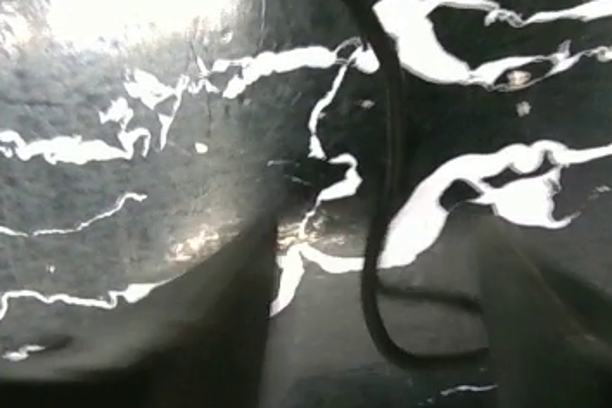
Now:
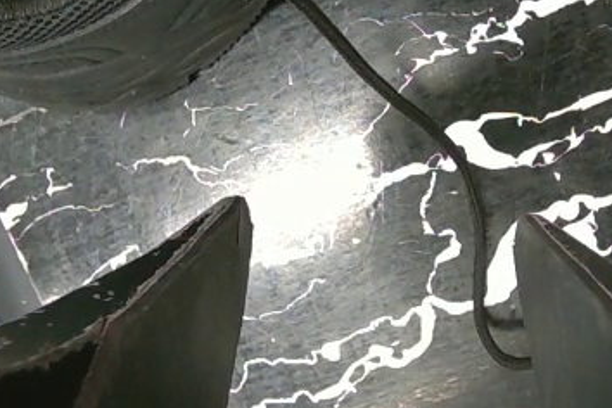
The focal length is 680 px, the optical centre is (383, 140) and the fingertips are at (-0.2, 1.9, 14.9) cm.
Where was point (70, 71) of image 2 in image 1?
out of view
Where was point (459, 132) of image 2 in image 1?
[396, 12]
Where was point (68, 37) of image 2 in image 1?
out of view
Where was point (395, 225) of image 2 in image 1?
[266, 136]
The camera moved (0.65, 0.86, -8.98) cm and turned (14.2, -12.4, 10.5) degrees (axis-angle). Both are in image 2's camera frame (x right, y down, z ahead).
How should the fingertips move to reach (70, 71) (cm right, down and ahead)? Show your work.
Match in image 1: out of view, so can't triangulate
Depth by eye ≈ 19.2 cm
Right of the camera = (x - centre x) · depth / focal length = (70 - 383) · 19.2 / 680 = -8.8 cm
Down from the camera = (y - centre y) · depth / focal length = (71 - 140) · 19.2 / 680 = -1.9 cm
From the fingertips = (right, down, depth) - fingertips = (-8.8, -1.9, 19.2) - (-0.2, 1.9, 14.9) = (-8.6, -3.8, 4.3) cm
Between the fingers? no
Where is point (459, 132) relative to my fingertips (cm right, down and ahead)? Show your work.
Match in image 1: (396, 12)
Lens distortion: small
Without the rotation = (396, 12) rotated by (-14.2, 12.4, -10.5) degrees = (536, 167)
Shift in x = 536 - 459 = 77 px
Pixels from centre = 536 - 383 = 153 px
Depth = (focal length · move right - pixels from centre · move ahead) / shift = (680 · 0.65 - 153 · (-8.98)) / 77 = (442 - (-1373.94)) / 77 = 1815.94 / 77 = 23.6 cm
Right of the camera = (x - centre x) · depth / focal length = (459 - 383) · 23.6 / 680 = 2.6 cm
Down from the camera = (y - centre y) · depth / focal length = (132 - 140) · 23.6 / 680 = -0.3 cm
From the fingertips = (right, down, depth) - fingertips = (2.6, -0.3, 23.6) - (-0.2, 1.9, 14.9) = (2.8, -2.2, 8.7) cm
Between the fingers? no
